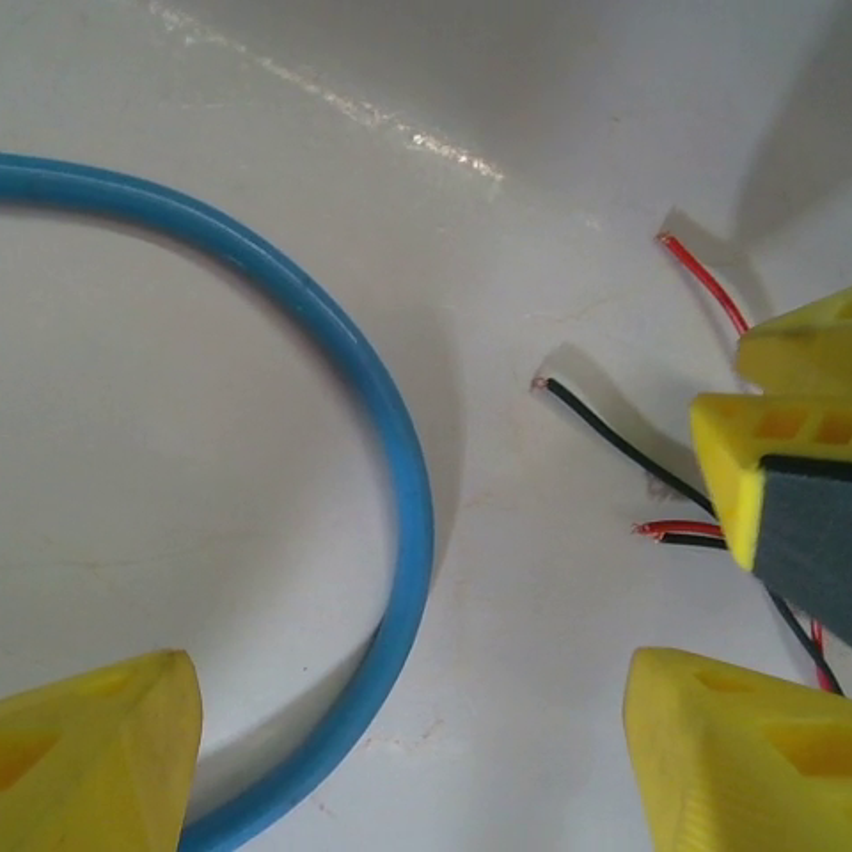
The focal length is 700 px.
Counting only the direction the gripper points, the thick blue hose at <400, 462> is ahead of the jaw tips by 7.4 centimeters.
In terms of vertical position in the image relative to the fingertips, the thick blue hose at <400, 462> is further up.
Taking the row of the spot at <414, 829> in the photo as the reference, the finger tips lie above it.
